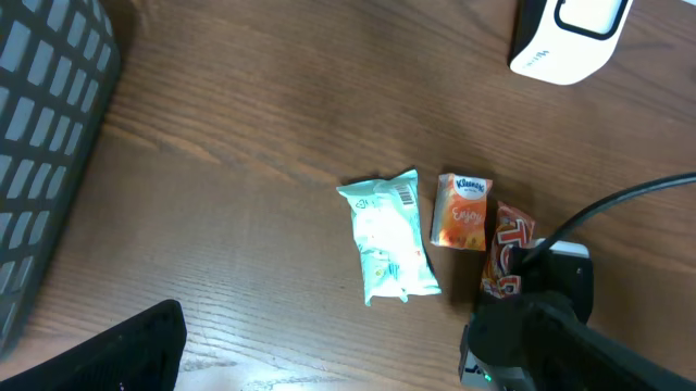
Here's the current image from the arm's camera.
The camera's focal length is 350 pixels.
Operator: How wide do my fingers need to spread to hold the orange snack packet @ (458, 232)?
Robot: 49 millimeters
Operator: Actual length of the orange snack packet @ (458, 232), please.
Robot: 71 millimeters
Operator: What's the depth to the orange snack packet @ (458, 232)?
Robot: 348 millimeters
